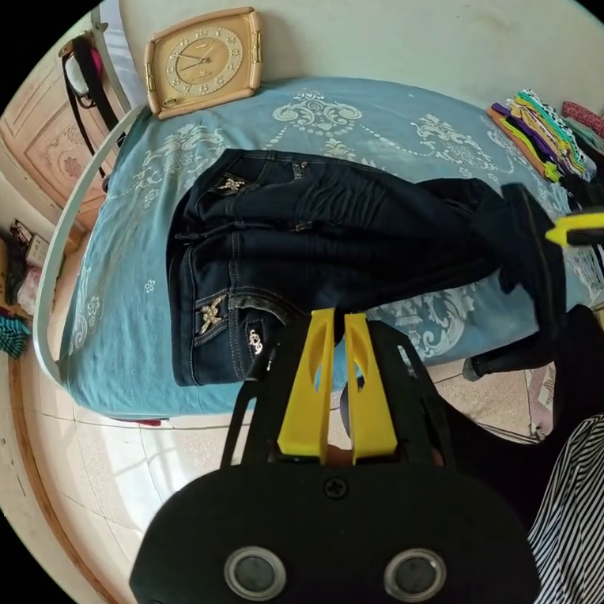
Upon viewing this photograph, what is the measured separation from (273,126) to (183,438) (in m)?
1.416

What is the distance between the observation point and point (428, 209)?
0.369 metres

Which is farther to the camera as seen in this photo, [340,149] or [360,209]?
[340,149]

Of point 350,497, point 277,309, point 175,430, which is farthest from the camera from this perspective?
point 175,430

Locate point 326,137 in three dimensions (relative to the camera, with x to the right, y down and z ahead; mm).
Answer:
(54, -487, 559)

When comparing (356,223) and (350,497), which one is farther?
(356,223)

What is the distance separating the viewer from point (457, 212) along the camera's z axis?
38.2 centimetres

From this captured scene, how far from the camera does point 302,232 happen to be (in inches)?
15.75

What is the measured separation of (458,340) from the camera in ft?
1.112

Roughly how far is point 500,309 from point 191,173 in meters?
0.844

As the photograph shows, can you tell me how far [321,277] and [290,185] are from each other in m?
0.216

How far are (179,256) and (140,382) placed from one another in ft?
0.826

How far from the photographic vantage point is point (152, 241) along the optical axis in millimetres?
459

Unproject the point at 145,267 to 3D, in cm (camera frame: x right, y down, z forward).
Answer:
(-35.3, -8.2, 43.6)

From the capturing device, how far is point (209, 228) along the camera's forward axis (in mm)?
417

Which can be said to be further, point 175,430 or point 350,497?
point 175,430

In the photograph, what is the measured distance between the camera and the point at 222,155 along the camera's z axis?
0.481 metres

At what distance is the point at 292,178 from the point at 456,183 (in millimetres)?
426

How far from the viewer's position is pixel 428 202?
0.369 meters

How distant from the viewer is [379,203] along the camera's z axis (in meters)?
0.386

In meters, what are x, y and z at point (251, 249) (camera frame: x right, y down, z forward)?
(-0.092, -0.095, 0.396)

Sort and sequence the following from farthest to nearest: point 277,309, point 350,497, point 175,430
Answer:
point 175,430 > point 277,309 > point 350,497

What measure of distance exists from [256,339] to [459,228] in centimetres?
43.5
